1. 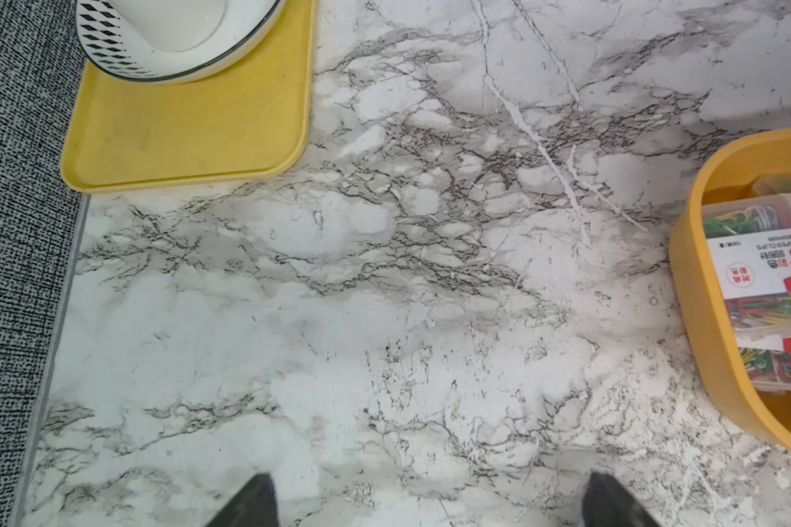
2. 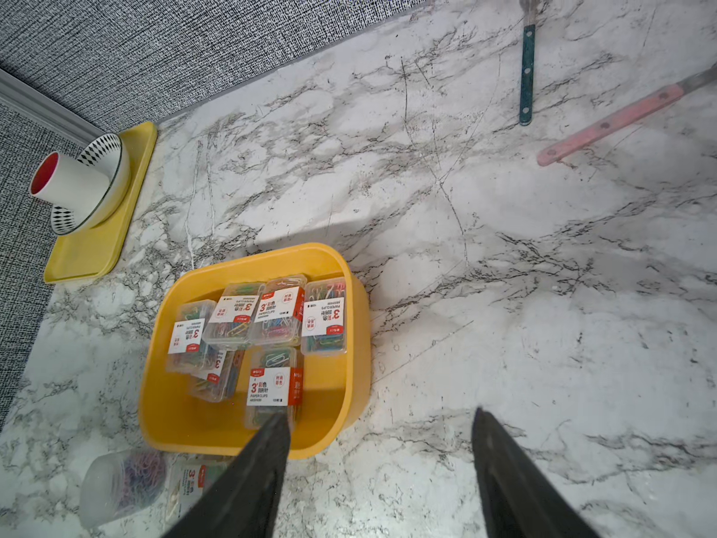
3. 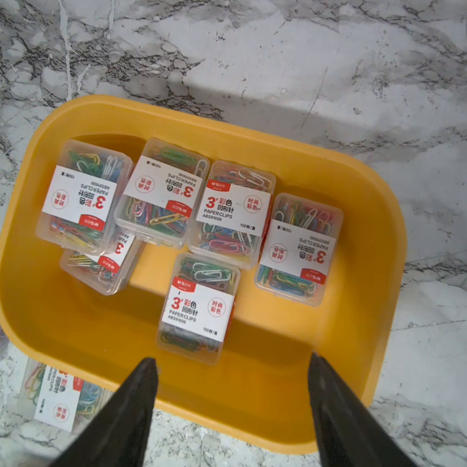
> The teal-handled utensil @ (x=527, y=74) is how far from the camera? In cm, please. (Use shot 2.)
31.9 cm
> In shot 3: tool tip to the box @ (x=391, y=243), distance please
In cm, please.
11.9 cm
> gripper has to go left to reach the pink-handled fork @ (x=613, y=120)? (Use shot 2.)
No
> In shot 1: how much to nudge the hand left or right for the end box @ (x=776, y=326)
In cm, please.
18.7 cm to the right
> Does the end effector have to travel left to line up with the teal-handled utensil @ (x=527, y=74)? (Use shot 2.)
No
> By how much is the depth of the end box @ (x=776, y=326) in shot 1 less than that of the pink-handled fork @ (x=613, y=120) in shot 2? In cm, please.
4.3 cm
